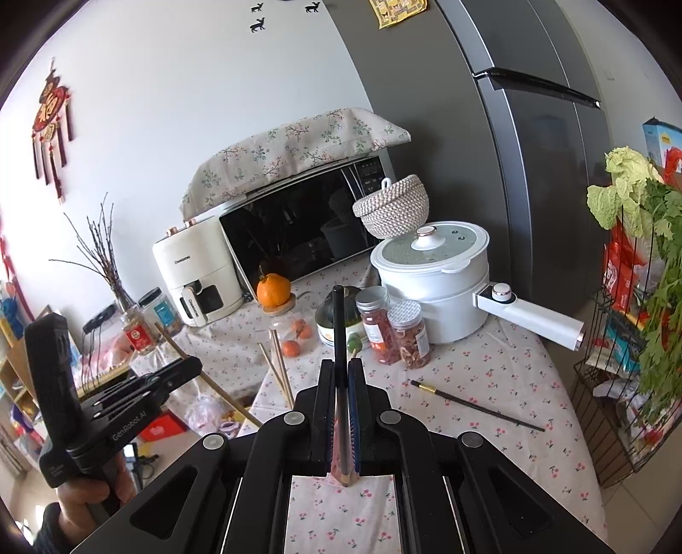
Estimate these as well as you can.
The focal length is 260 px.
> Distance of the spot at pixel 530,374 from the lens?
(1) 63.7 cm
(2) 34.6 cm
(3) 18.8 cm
(2) 34.6 cm
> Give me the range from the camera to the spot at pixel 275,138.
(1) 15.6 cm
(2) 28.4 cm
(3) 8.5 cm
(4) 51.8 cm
(4) 51.8 cm
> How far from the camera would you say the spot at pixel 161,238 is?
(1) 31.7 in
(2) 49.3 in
(1) 31.7 in
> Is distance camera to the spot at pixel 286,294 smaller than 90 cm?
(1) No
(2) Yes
(2) Yes
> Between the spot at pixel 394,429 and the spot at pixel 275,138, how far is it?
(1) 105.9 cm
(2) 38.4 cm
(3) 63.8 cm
(3) 63.8 cm
